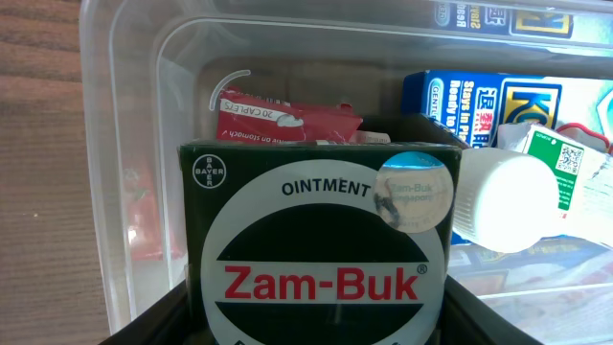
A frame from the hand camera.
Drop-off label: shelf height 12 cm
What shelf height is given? 12 cm
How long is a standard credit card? A standard credit card is about 8.6 cm long.
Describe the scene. A dark green Zam-Buk ointment box is held up close to the camera by dark gripper fingers. Behind it is a clear plastic container holding a red package, a blue box, a white bottle or cap and other small items. A brown wooden surface shows on the left.
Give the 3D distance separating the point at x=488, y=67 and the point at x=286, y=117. 13.1cm
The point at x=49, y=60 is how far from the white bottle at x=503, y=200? 21.1cm
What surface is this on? It appears to be a brown wooden surface.
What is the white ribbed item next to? It is next to the blue box, to the right of the dark green ointment box.
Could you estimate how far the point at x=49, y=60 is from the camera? 15.8cm
